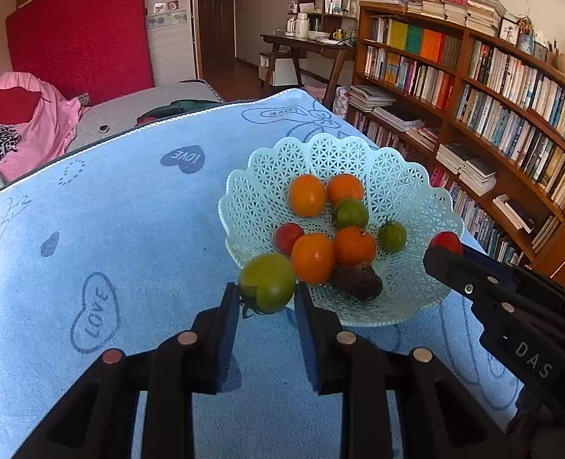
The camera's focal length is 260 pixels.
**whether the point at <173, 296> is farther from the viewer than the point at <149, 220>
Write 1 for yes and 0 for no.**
0

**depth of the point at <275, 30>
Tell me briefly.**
The camera is 2.362 metres from the point at <275, 30>.

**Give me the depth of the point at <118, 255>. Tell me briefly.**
That's 0.216 metres.

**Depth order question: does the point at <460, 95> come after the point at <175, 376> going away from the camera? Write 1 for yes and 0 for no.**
1

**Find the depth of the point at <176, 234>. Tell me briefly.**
It's about 0.241 metres away.

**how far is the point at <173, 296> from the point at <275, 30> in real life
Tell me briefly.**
3.261 metres

